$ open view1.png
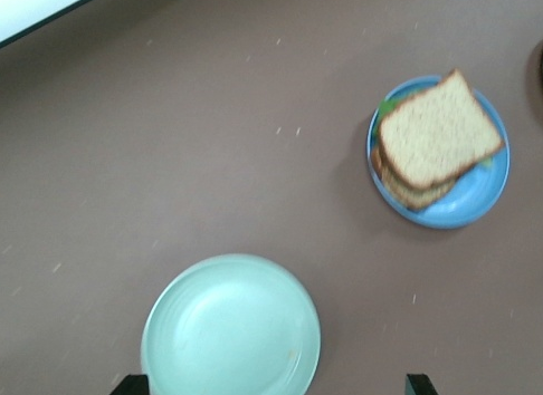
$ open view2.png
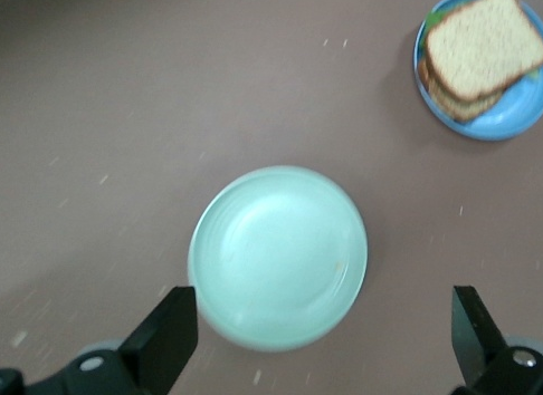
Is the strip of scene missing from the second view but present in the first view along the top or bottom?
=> top
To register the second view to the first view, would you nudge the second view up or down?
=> down
